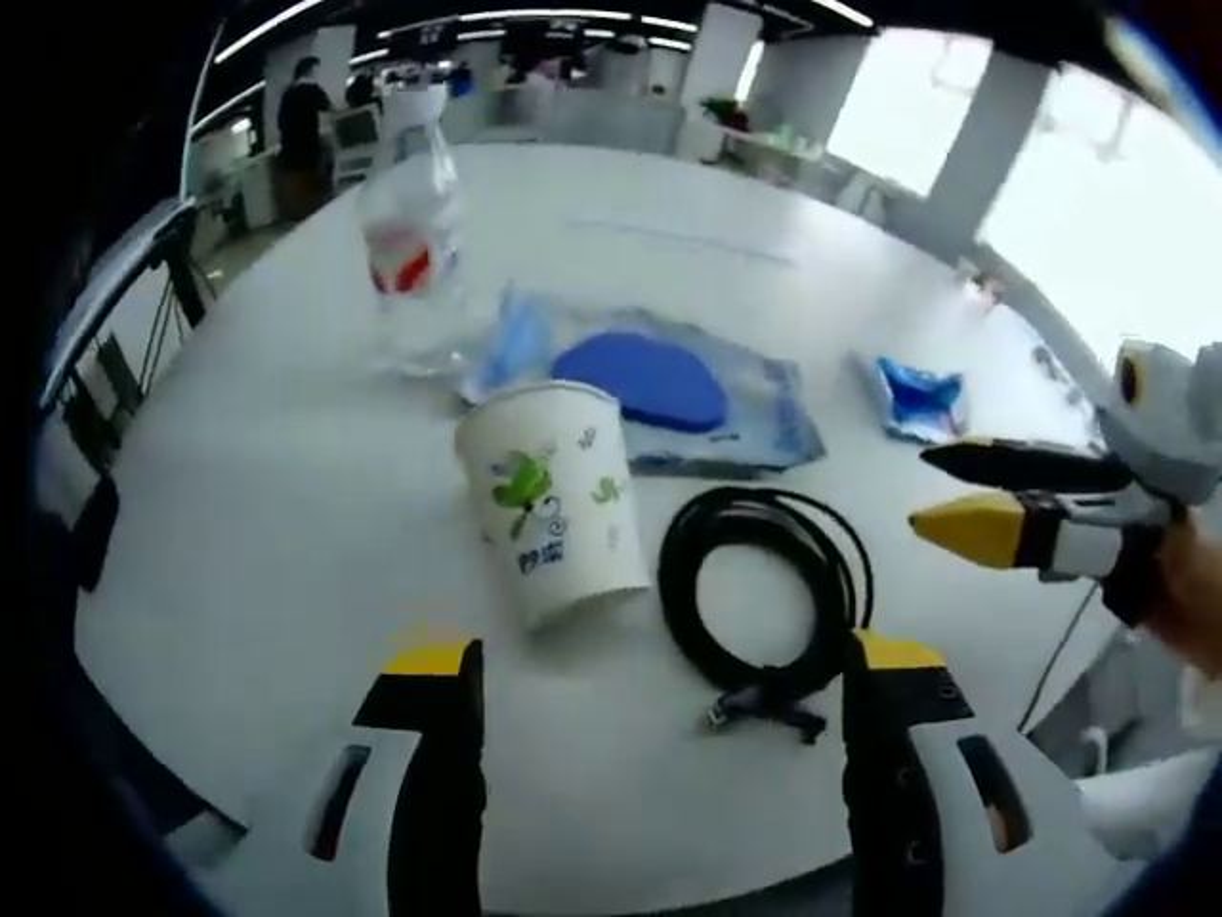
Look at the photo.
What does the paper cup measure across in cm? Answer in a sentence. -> That'd be about 6.1 cm.
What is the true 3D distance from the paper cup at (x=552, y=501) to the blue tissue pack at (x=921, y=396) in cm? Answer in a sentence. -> I get 34.4 cm.
